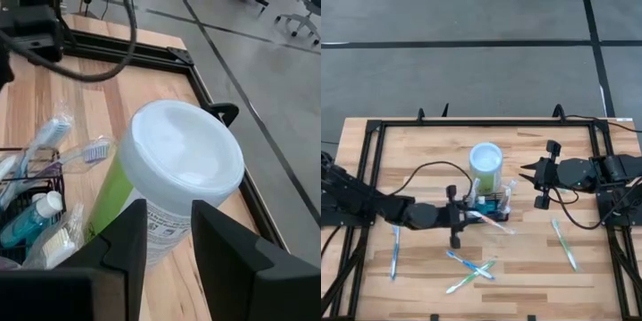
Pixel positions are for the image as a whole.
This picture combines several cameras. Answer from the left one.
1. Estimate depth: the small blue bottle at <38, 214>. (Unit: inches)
Approximately 11.5 inches.
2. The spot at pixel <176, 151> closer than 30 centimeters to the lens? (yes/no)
Yes.
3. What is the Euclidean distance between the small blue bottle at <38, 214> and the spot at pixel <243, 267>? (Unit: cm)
Approximately 27.3 centimeters.
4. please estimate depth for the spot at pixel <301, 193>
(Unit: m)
Approximately 2.137 meters.
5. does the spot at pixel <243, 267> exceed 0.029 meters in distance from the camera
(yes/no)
Yes.
